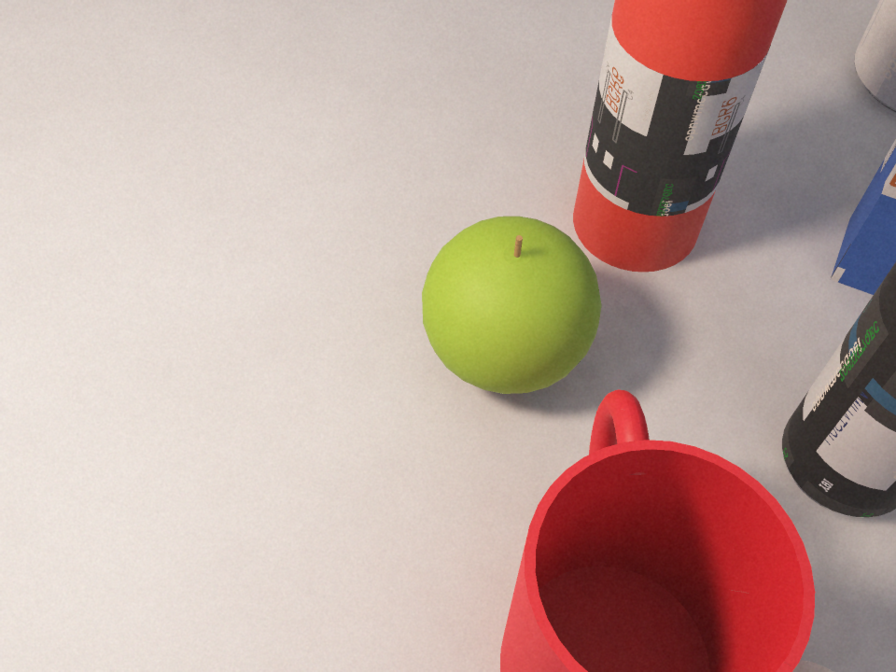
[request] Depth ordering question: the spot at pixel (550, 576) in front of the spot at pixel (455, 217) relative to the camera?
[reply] Yep.
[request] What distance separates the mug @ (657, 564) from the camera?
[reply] About 34.4 cm.
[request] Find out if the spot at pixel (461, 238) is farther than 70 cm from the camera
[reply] Nope.
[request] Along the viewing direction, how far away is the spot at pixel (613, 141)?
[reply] About 38.6 cm.
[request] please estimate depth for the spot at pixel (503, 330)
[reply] About 35.5 cm.
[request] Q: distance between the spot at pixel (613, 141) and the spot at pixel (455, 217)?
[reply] About 9.7 cm.
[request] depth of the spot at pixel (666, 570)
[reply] About 34.4 cm.
